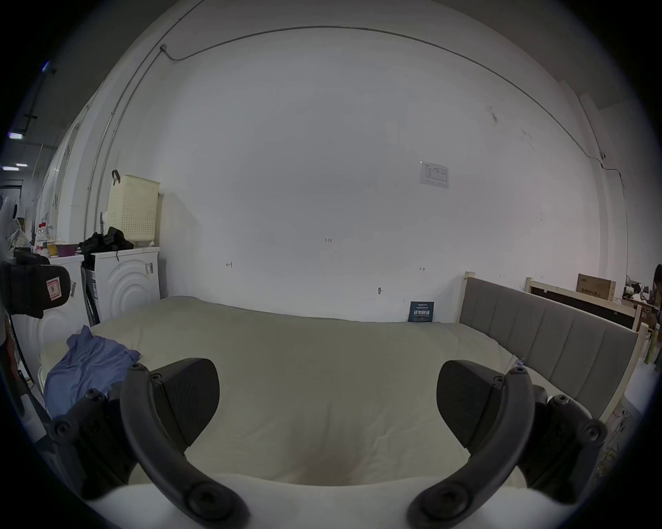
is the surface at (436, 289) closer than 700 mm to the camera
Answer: No.
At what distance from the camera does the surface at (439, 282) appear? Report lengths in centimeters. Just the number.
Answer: 118.0
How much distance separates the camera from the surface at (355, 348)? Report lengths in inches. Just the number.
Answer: 31.3
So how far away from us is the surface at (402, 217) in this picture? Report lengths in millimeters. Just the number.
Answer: 1142
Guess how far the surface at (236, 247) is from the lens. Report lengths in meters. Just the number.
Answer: 1.170
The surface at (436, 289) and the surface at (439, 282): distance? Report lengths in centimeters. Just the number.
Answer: 5.2
